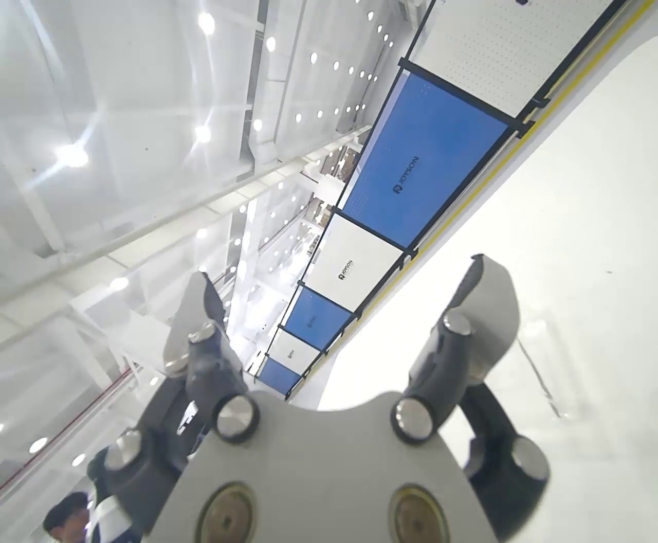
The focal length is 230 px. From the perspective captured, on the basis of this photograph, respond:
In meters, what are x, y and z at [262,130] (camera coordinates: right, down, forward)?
(-1.648, -2.507, 4.601)

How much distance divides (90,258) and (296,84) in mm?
4592

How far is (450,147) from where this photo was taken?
2.025 meters

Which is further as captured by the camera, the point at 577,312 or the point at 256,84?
the point at 256,84

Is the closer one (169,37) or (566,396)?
(566,396)

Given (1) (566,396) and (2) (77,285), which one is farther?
(2) (77,285)

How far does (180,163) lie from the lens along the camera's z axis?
3706 millimetres

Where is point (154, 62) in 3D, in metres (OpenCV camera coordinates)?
(-2.249, -2.282, 2.710)

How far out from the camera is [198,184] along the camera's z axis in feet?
13.971

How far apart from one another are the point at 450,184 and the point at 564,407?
7.725 feet

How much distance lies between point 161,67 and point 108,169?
1441 mm

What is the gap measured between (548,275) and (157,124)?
14.360 ft

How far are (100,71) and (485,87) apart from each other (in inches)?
142.73

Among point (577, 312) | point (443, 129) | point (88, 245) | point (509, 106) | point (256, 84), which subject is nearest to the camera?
point (577, 312)

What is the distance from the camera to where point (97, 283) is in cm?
309.1

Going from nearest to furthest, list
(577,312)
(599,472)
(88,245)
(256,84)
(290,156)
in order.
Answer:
1. (599,472)
2. (577,312)
3. (88,245)
4. (256,84)
5. (290,156)

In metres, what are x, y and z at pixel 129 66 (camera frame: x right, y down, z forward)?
(-2.390, -2.106, 2.534)

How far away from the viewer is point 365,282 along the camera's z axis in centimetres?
317.6

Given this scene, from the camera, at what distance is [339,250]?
120.18 inches

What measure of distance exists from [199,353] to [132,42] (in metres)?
3.991

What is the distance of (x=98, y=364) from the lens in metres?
3.638

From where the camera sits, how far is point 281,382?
4.641m

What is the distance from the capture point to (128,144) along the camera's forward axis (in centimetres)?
296.0
